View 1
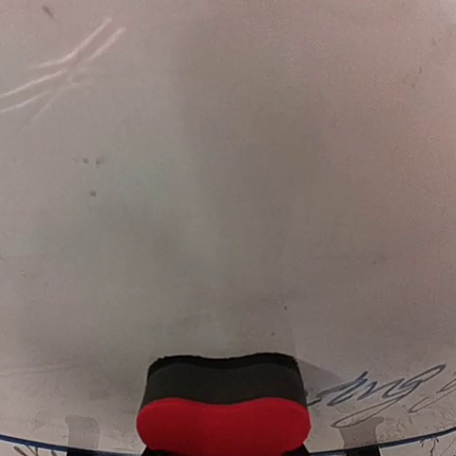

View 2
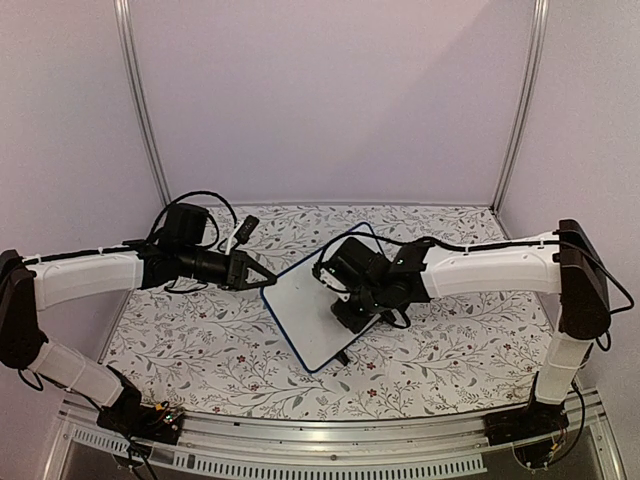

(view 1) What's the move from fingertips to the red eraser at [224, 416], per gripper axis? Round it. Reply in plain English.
0.00 m to the left, 0.03 m up and 0.01 m back.
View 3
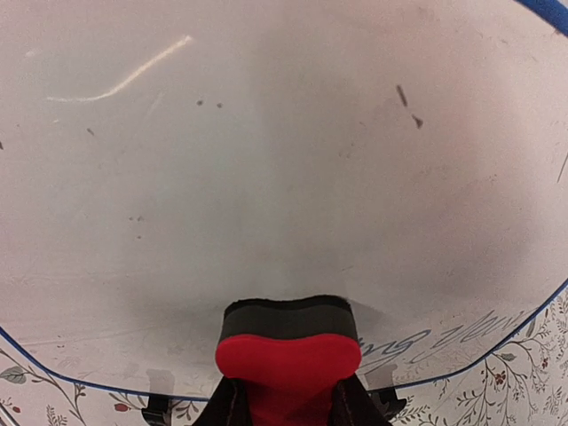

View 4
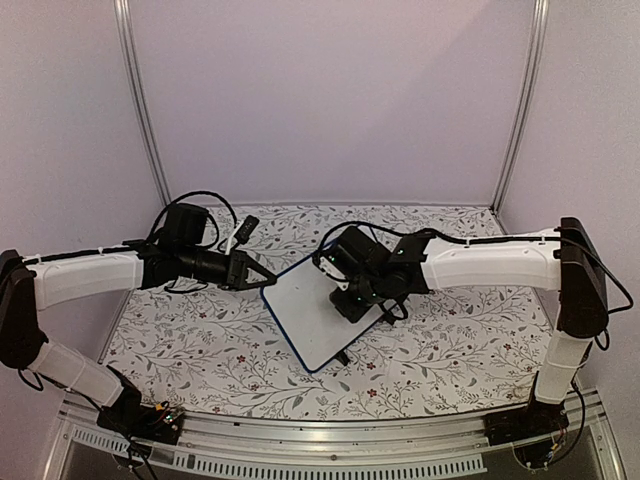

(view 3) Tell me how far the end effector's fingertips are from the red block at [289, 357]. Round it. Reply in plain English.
0.03 m.
